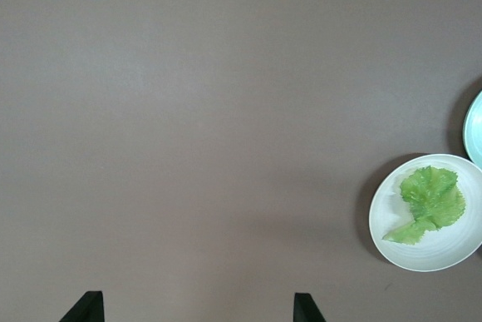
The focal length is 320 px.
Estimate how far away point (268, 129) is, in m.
0.591
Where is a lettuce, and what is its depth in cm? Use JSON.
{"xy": [433, 195], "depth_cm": 58.1}
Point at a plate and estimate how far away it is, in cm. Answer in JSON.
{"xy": [442, 248], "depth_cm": 60.8}
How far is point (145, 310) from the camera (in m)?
0.678
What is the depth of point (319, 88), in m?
0.574
